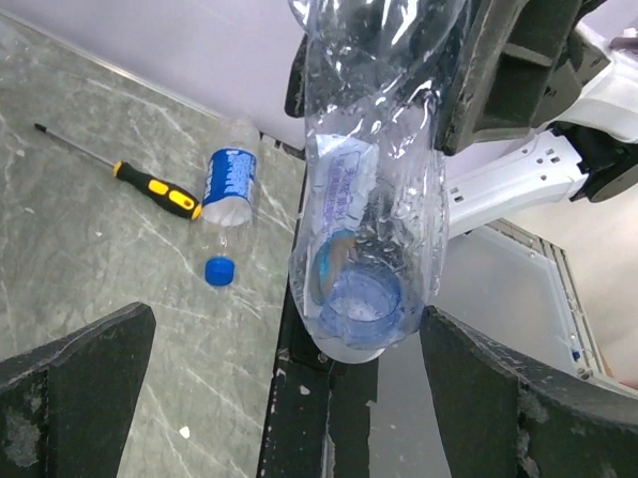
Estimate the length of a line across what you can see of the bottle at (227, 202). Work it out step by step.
True size ≈ 5.6 cm
Endpoints: (202, 201), (252, 204)
Size in pixels = √((252 − 202)² + (204 − 201)²) = 50 px
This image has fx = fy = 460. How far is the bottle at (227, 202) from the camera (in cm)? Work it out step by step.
Depth = focal length × true size / size in pixels = 460 × 5.6 / 50 = 51.5 cm
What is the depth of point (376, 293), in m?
0.119
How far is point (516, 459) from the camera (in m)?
0.082
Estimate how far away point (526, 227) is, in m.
0.944
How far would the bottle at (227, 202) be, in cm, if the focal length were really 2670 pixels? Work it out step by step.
Depth = focal length × true size / size in pixels = 2670 × 5.6 / 50 = 299.0 cm
